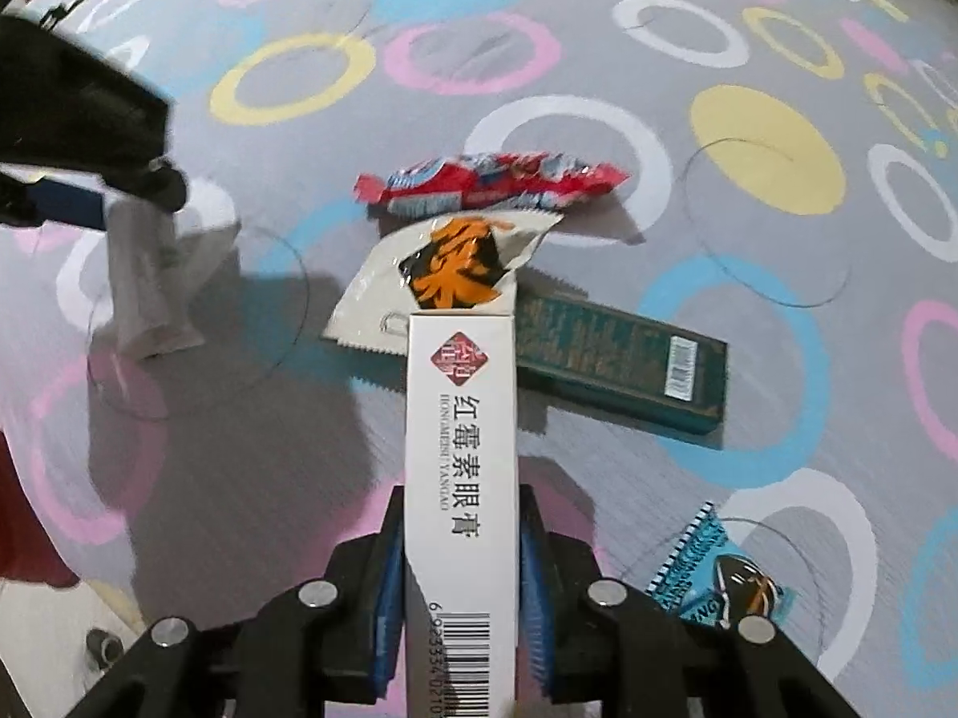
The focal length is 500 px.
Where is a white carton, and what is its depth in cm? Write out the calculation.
Location: (462, 371)
Opposite edges: (405, 533), (517, 532)
Apparent size = sqrt((517 - 405)**2 + (533 - 532)**2) = 112 px
True size ~ 2.2 cm
Depth = focal length * true size / apparent size = 500 * 2.2 / 112 = 9.8 cm
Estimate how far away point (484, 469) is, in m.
0.099
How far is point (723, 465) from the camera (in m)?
0.178
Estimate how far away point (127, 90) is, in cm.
9.9
